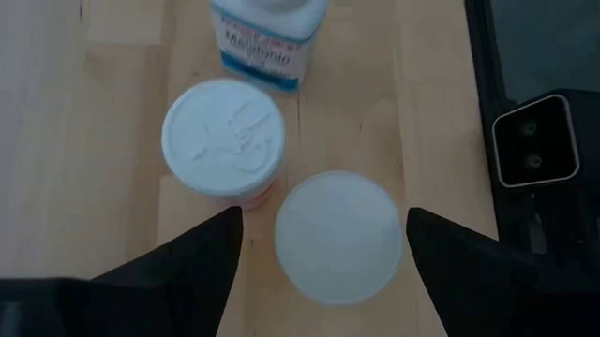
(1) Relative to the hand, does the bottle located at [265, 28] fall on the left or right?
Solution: left
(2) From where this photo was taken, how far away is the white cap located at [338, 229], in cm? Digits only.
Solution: 10.4
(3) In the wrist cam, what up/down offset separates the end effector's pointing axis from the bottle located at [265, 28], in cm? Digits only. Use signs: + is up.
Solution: +6.8
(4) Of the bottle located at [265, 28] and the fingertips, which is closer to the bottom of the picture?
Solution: the fingertips
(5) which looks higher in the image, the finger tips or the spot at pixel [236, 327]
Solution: the finger tips
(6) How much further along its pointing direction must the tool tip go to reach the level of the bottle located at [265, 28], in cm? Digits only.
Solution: 4.2
